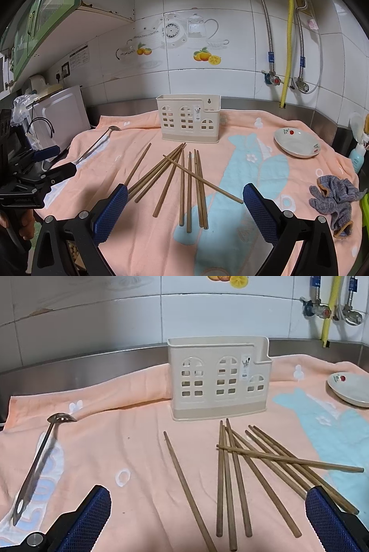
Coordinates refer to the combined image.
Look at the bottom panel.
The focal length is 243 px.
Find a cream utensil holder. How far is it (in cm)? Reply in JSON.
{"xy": [219, 378], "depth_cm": 42.9}
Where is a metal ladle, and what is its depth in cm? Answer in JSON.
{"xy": [33, 470], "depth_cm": 30.8}
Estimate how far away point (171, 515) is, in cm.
27.9
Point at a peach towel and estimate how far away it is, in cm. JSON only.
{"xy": [135, 441], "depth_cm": 39.8}
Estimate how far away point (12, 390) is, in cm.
41.3
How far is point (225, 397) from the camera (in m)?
0.45
